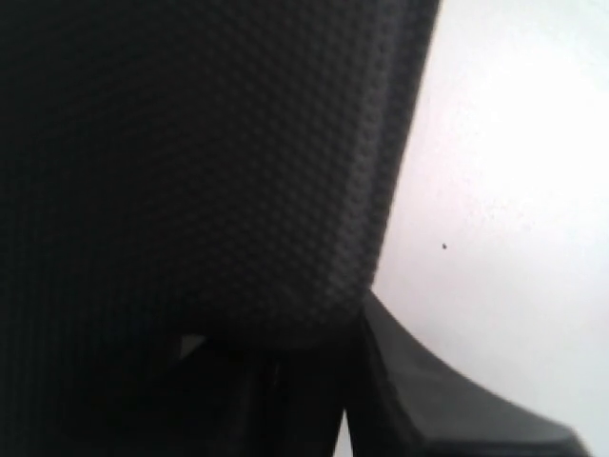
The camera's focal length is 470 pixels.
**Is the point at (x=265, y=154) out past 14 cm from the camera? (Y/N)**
N

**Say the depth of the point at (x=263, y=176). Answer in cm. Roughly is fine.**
8

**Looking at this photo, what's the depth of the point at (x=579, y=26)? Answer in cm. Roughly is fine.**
11

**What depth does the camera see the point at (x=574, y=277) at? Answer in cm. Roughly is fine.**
13

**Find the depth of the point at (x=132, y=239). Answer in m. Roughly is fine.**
0.08

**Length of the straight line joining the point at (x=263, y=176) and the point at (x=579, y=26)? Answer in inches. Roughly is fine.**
4

